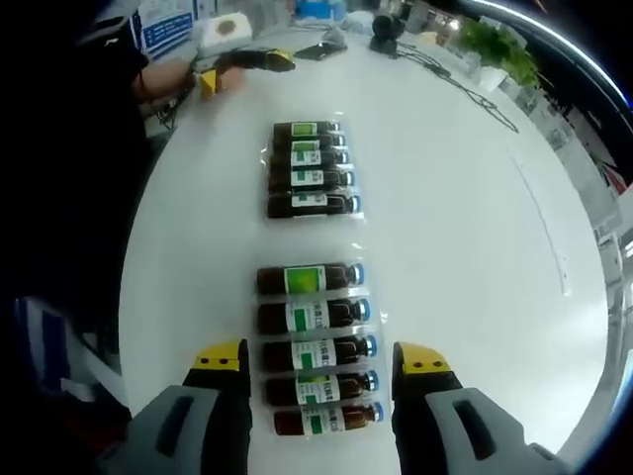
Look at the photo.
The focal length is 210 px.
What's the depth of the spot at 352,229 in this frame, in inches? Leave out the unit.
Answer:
6.5
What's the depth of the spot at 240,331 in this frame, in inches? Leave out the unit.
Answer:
5.0
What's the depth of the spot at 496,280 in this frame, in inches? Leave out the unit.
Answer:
6.3
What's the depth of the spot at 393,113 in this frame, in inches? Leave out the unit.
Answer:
9.7
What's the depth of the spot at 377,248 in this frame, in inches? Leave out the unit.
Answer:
6.3
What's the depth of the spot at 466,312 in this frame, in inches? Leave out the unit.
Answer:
5.7
